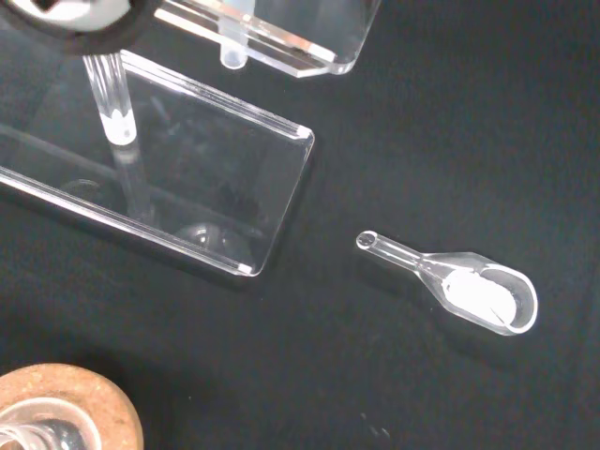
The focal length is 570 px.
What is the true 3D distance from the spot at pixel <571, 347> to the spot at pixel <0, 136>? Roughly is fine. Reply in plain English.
It comes to 33cm.

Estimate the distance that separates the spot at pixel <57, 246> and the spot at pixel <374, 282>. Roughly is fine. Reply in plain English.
roughly 17cm

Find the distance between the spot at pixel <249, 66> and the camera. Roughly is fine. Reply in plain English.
Its depth is about 35cm.

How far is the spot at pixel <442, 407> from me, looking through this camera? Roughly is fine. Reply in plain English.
Roughly 31cm.

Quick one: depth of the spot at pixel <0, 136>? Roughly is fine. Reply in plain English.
Its depth is about 31cm.

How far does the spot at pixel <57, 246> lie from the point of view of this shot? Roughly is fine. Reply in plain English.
Roughly 29cm from the viewpoint.

